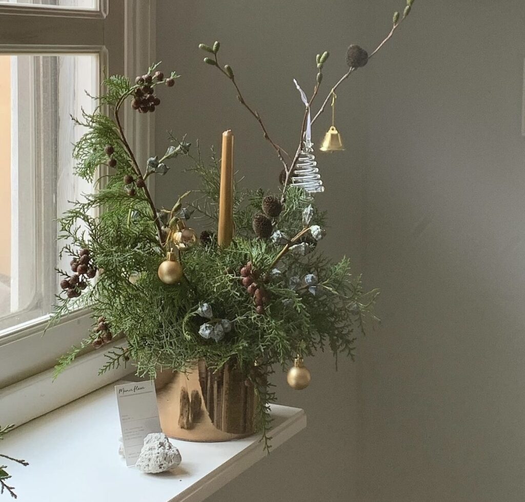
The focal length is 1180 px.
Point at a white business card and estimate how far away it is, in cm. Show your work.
Location: (137, 416)
Endpoints: (134, 464), (139, 382)
Size in pixels = √((139 - 134)² + (464 - 382)²) = 82 px
Actual size ≈ 10.4 cm
Distance = focal length · actual size / size in pixels = 1180 · 10.4 / 82 = 149.7 cm
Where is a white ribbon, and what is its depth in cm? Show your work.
Location: (308, 118)
Endpoints: (294, 79), (310, 142)
Size in pixels = √((310 - 294)² + (142 - 79)²) = 65 px
Actual size ≈ 8.4 cm
Distance = focal length · actual size / size in pixels = 1180 · 8.4 / 65 = 152.5 cm
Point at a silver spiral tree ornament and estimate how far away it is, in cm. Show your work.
Location: (307, 158)
Endpoints: (294, 79), (309, 193)
Size in pixels = √((309 - 294)² + (193 - 79)²) = 115 px
Actual size ≈ 15.1 cm
Distance = focal length · actual size / size in pixels = 1180 · 15.1 / 115 = 154.9 cm
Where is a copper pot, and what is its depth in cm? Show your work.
Location: (205, 403)
Endpoints: (157, 399), (255, 408)
Size in pixels = √((255 - 157)² + (408 - 399)²) = 98 px
Actual size ≈ 12.5 cm
Distance = focal length · actual size / size in pixels = 1180 · 12.5 / 98 = 150.5 cm
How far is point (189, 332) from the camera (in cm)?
143.8
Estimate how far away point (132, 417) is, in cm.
149.4
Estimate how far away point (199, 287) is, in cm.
145.3
